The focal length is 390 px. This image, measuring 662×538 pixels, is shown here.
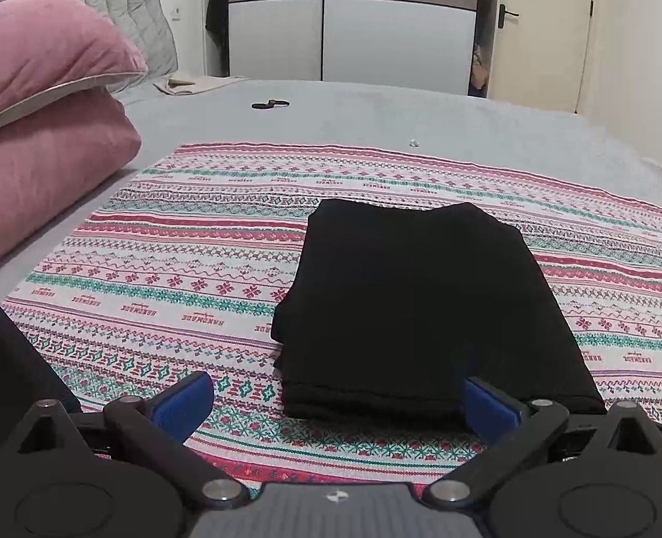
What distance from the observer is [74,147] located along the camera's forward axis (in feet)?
1.60

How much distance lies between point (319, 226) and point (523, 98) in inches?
97.54

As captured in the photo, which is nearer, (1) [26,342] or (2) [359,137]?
(1) [26,342]

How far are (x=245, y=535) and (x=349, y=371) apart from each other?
7.43 inches

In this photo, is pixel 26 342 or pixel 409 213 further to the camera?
pixel 409 213

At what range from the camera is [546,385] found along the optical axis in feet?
0.72

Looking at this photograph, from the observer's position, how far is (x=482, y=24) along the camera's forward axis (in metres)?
1.67

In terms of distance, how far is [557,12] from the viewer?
1782 millimetres

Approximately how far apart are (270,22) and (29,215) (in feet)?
6.39

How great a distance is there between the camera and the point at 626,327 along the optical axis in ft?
0.97

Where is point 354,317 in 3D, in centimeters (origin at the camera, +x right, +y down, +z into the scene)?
(1.7, 3.4, 27.1)

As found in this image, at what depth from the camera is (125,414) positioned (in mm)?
79

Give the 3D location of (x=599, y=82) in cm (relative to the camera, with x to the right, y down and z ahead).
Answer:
(182.0, -129.9, 191.4)

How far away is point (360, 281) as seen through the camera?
0.999 feet

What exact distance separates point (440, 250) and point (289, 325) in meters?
0.17

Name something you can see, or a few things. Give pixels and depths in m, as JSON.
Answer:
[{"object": "grey bedcover", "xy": [375, 109], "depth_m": 0.972}, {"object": "patterned blanket", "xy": [182, 265], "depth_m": 0.366}, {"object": "folded black pants", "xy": [426, 312], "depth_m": 0.281}]

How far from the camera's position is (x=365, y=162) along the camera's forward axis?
614mm

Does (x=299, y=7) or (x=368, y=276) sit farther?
(x=299, y=7)
